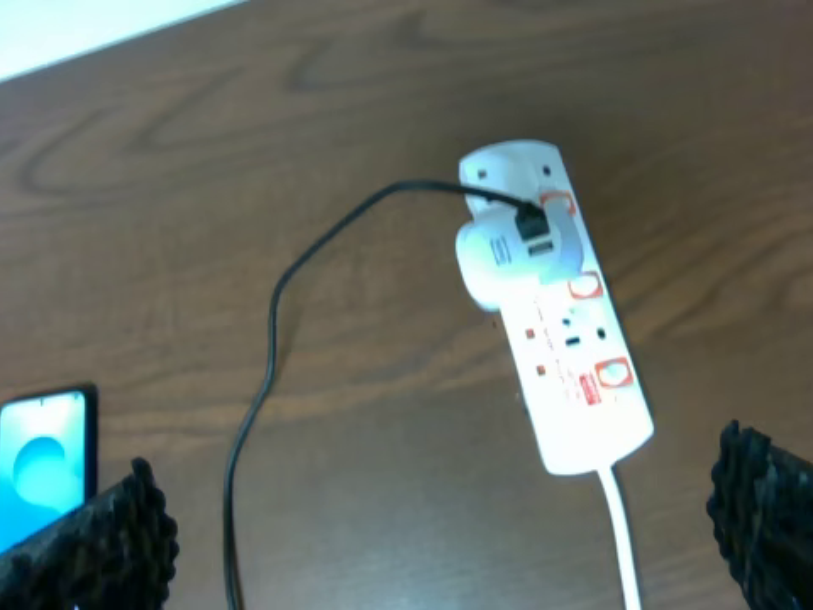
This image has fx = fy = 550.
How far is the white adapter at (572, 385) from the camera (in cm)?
32.9
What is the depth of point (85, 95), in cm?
45.7
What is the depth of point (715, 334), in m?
0.334
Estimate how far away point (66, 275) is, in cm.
42.0
